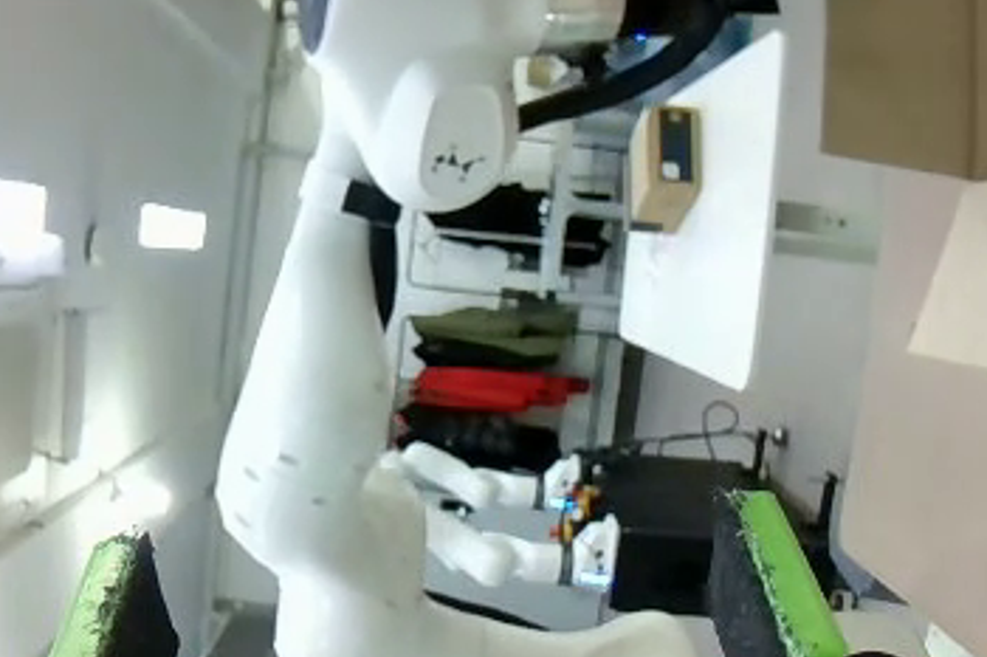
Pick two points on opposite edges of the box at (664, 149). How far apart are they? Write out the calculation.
Actual size ≈ 24.9 cm
Opposite edges: (664, 105), (664, 229)
Size in the image = 229 - 105 = 124 px
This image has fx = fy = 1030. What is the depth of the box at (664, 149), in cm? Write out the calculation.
Depth = focal length * actual size / size in the image = 1030 * 24.9 / 124 = 206.8 cm
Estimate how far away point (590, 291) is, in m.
5.188
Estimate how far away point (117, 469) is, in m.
3.878
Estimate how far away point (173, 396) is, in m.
4.504
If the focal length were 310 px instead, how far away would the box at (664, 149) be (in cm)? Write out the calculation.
Depth = focal length * actual size / size in the image = 310 * 24.9 / 124 = 62.2 cm
